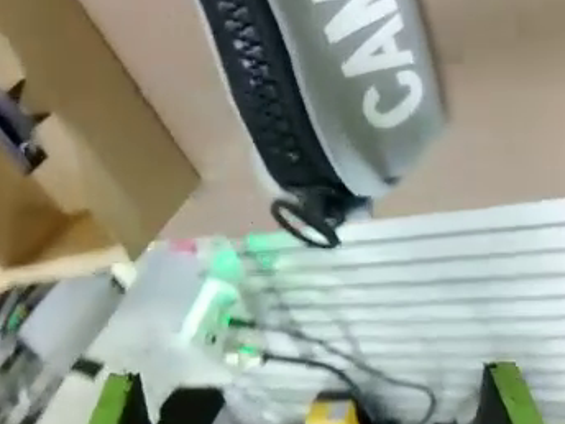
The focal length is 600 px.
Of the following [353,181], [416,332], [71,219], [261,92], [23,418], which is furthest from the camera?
[23,418]

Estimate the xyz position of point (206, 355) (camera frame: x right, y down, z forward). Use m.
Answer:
(-0.092, 0.173, 0.703)

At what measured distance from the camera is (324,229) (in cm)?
29.1

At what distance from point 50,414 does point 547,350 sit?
54.3 cm

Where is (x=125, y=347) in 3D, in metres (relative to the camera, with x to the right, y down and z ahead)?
(-0.181, 0.155, 0.660)

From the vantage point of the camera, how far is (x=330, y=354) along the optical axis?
752 mm

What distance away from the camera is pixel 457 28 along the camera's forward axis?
0.274 meters

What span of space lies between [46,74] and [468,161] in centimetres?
24.9

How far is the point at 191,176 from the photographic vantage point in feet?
1.362

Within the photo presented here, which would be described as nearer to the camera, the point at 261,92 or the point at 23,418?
the point at 261,92

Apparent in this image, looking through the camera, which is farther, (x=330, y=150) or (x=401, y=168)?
(x=401, y=168)

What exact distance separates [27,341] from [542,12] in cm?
228.5

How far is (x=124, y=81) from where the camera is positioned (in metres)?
0.380

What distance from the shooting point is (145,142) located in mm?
386

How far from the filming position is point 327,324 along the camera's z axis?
2.349ft

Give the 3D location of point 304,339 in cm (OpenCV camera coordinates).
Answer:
(2.8, 16.3, 75.4)

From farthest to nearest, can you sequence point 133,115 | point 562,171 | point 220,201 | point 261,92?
point 220,201
point 133,115
point 562,171
point 261,92

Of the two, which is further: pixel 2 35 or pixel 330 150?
pixel 2 35

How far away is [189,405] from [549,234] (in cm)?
186.3

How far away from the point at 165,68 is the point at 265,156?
147mm

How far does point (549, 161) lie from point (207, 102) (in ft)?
0.682

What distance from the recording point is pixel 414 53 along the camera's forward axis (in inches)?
10.77

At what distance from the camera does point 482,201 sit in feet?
1.100
